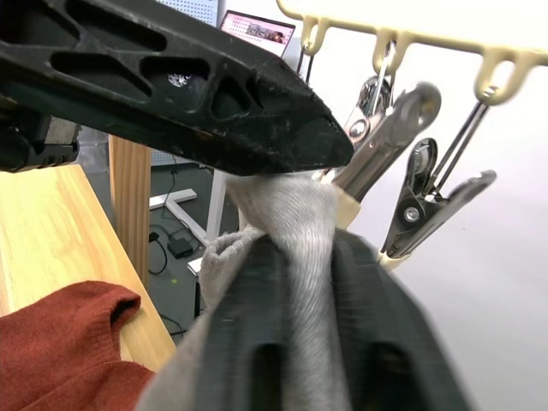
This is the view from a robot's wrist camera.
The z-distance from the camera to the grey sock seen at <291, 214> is 79 millimeters.
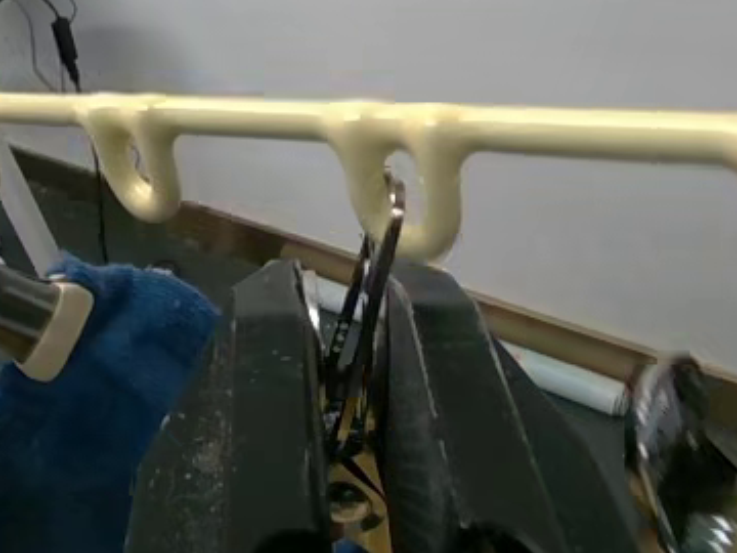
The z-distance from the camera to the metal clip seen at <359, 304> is 98 millimeters.
